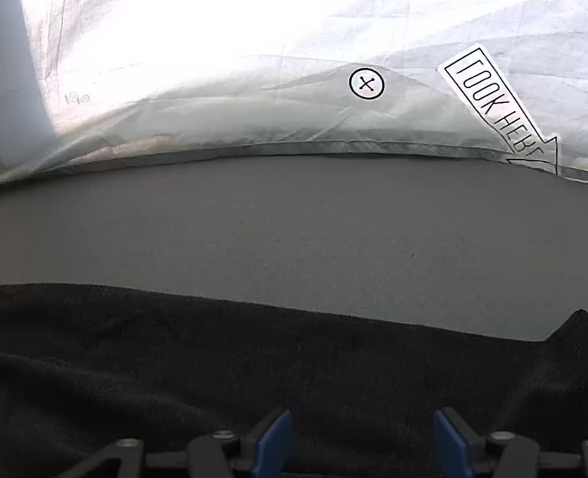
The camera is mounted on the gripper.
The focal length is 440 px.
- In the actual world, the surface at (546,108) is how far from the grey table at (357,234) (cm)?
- 23.1 centimetres
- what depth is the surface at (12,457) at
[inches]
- 6.9 inches
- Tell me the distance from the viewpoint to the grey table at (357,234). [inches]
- 11.9 inches
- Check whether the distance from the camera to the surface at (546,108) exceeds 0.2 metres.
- Yes
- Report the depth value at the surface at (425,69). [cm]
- 35.9 centimetres
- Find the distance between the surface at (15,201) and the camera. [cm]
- 36.8 centimetres
